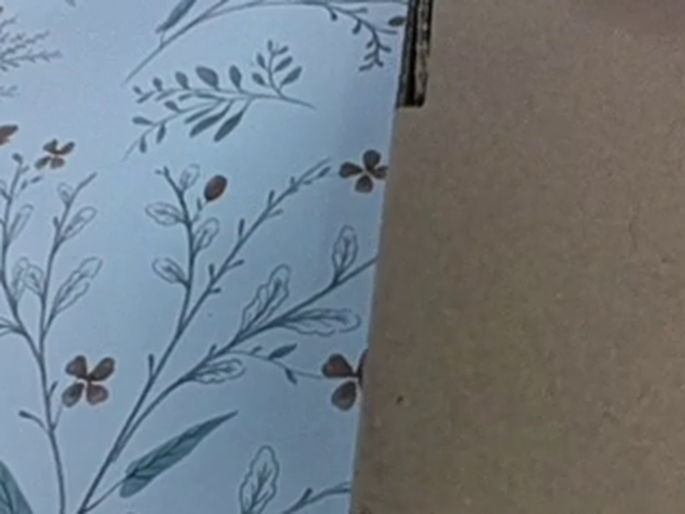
Q1. Tell me the distance between the camera and the point at (553, 76).
A1. 10.8 cm.

Q2. Camera distance of the point at (198, 335)?
A2. 16.4 cm.

Q3. For this photo, is the point at (324, 111) or the point at (549, 254) closer to the camera?
A3. The point at (549, 254).

Q4. camera to the point at (120, 486) distance pls
A4. 14.7 cm.

